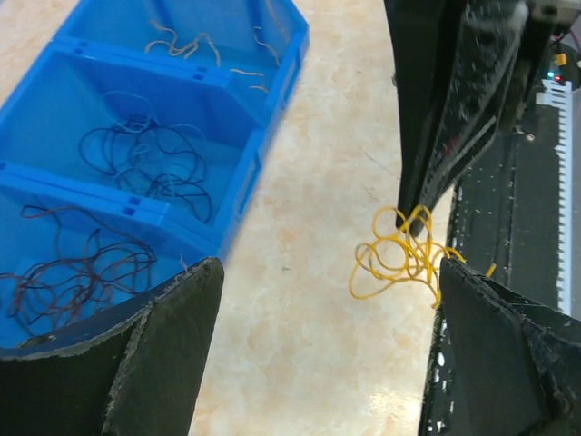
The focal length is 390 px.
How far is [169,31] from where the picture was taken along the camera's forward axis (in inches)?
22.38

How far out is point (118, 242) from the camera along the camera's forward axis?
1.433 feet

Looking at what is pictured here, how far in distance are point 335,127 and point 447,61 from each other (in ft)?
1.100

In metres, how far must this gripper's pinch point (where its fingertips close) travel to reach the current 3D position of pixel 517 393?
0.078

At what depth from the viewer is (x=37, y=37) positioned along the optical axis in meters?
0.604

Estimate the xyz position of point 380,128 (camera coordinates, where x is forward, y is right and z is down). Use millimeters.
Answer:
(490, 116, -114)

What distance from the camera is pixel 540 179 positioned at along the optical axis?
0.436 m

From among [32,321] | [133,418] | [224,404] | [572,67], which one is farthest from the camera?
[572,67]

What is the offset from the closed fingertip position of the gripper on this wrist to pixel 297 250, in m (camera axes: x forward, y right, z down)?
(0.291, -0.006, 0.017)

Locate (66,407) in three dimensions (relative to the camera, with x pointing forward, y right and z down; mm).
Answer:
(67, -36, 31)

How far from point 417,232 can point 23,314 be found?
41.4 centimetres

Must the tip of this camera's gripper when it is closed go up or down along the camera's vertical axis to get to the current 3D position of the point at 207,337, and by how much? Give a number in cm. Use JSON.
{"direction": "down", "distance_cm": 2.1}

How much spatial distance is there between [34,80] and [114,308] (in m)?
0.416

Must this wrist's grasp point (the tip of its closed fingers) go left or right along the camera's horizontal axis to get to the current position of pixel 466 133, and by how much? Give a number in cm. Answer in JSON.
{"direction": "right", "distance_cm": 7.0}

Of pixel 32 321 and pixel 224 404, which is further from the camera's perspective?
pixel 32 321

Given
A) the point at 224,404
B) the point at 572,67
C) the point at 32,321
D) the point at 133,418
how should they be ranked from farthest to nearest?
the point at 572,67 → the point at 32,321 → the point at 224,404 → the point at 133,418

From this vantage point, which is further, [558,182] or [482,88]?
[558,182]

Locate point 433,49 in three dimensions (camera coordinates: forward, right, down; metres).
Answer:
(0.160, 0.061, -0.071)

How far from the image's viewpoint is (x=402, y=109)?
18.9 cm

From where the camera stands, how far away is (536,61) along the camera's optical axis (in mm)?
174

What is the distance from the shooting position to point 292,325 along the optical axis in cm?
40.8

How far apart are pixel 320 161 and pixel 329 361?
232 millimetres

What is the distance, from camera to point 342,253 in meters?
0.432

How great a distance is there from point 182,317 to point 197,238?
264 millimetres

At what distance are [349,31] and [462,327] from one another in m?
0.536

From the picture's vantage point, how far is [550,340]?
70mm

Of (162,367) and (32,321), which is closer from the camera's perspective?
(162,367)
